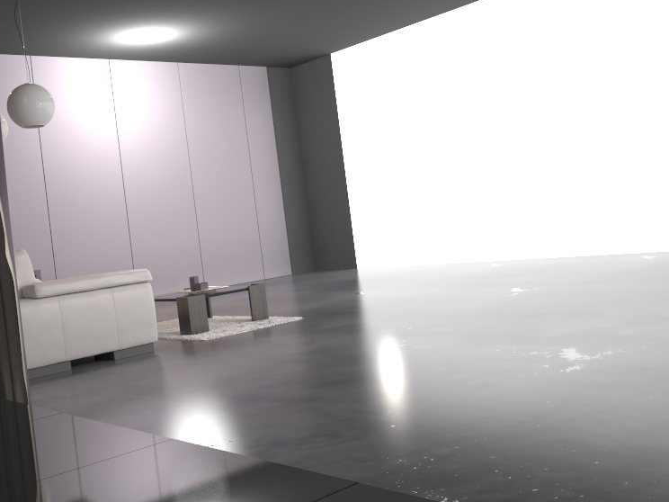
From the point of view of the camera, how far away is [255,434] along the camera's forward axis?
2.74 metres

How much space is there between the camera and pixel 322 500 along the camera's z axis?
114 centimetres

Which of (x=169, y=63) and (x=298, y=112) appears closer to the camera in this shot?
(x=169, y=63)

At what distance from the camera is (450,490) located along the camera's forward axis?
1996 millimetres

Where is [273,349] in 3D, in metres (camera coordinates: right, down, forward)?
(-0.35, 0.56, 4.59)

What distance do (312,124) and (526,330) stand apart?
7.62m

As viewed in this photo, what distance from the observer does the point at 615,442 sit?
2237 mm

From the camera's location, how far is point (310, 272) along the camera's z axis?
11.5 m

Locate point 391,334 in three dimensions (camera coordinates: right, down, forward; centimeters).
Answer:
(33, 48, 465)

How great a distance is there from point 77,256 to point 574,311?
6.24 meters

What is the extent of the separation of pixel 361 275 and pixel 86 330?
17.0 feet

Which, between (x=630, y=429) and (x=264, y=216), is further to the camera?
(x=264, y=216)

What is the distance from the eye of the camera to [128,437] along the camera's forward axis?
162 cm

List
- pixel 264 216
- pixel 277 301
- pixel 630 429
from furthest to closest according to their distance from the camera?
pixel 264 216 > pixel 277 301 > pixel 630 429

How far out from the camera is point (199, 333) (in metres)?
5.62

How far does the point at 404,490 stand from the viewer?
2.03 m

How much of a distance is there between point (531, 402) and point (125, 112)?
7958mm

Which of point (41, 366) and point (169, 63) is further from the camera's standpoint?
point (169, 63)

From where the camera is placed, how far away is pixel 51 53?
890 cm

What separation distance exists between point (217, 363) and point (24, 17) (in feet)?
15.8

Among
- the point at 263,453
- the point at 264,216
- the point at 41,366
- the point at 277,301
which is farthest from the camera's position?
the point at 264,216

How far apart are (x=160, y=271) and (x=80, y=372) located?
5.40 meters

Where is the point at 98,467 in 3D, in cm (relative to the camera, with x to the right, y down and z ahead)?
(-42, 39, 143)
